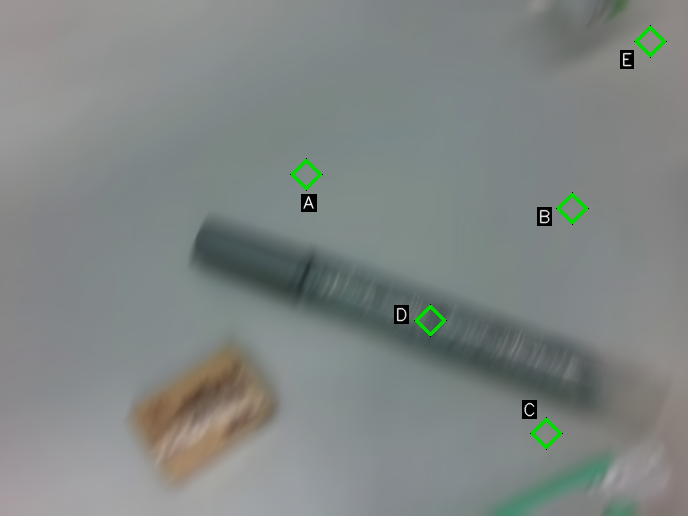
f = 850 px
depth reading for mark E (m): 0.265
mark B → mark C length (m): 0.066
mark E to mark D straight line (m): 0.118
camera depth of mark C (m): 0.225
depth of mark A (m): 0.252
